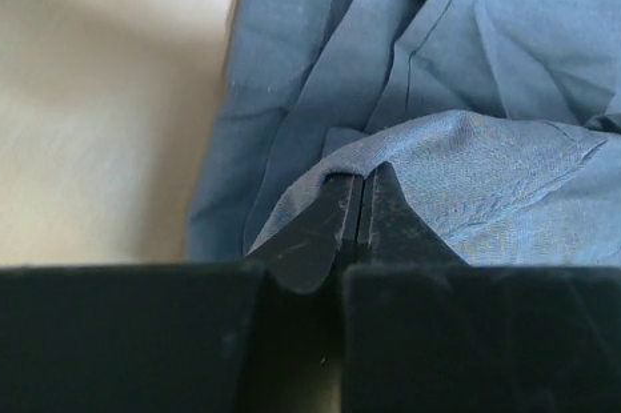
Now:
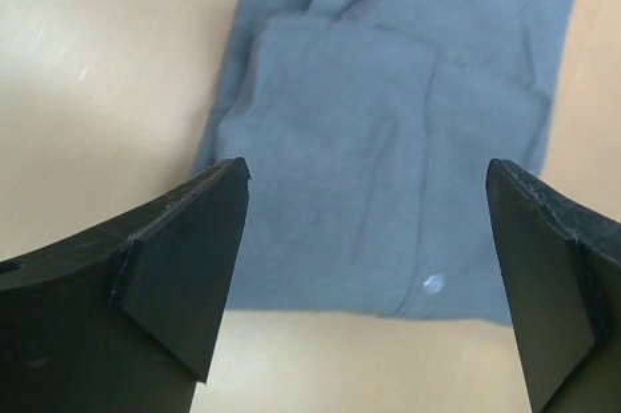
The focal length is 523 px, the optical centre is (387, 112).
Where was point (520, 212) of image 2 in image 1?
on the gripper
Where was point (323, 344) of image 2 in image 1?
hidden
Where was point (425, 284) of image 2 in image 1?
hidden
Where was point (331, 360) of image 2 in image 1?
hidden
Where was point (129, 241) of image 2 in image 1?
on the gripper
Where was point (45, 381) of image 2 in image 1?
on the gripper
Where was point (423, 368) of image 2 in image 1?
hidden
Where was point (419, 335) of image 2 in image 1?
hidden
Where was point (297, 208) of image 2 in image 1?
hidden
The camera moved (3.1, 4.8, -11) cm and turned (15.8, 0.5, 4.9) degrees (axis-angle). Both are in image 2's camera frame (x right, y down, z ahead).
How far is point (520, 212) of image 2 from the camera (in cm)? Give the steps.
In image 1: it moves with the camera, so can't triangulate
Depth by eye ≈ 11.6 cm
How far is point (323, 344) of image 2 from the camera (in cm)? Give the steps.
In image 1: hidden, so can't triangulate
Depth by eye ≈ 31.6 cm
